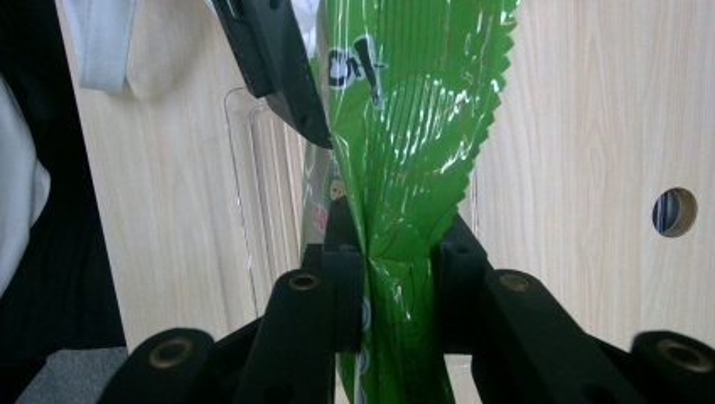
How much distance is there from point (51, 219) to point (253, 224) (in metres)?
0.220

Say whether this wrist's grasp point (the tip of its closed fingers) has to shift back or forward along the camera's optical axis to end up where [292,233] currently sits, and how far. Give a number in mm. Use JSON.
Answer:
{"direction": "forward", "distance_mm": 197}

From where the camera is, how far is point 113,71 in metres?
0.240

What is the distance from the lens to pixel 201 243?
0.988 feet

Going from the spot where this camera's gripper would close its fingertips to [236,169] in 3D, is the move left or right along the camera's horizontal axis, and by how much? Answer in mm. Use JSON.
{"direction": "left", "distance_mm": 106}

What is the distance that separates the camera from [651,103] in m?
0.337

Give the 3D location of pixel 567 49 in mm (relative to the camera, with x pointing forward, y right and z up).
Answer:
(320, 185, 134)

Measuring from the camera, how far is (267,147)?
29.9cm

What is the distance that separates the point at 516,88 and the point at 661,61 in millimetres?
143

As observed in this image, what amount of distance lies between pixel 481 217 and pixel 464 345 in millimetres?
265

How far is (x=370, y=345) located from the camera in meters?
0.079

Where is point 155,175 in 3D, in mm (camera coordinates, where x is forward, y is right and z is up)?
(291, -160, 21)

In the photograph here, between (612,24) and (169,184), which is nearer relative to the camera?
(169,184)

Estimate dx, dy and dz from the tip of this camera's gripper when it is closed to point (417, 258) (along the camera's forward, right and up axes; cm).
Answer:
(-3.3, 0.4, -0.6)

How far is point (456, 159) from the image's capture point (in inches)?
2.98

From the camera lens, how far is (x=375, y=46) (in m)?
0.070

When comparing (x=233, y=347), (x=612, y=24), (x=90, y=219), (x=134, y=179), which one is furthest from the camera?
(x=90, y=219)

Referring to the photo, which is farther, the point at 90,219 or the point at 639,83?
the point at 90,219

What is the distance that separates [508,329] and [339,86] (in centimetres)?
5.4

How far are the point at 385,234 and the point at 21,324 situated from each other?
1.545 ft

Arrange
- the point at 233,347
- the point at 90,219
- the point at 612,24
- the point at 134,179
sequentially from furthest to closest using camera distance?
the point at 90,219
the point at 612,24
the point at 134,179
the point at 233,347

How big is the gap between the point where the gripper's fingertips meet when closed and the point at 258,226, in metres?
0.214

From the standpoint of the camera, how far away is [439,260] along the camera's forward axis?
7.8 centimetres

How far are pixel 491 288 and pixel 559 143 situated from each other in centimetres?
31.2

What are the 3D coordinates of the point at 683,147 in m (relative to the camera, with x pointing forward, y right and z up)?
(0.347, 0.312, 0.052)

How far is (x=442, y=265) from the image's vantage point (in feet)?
0.253

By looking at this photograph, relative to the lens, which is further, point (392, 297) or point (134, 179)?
point (134, 179)
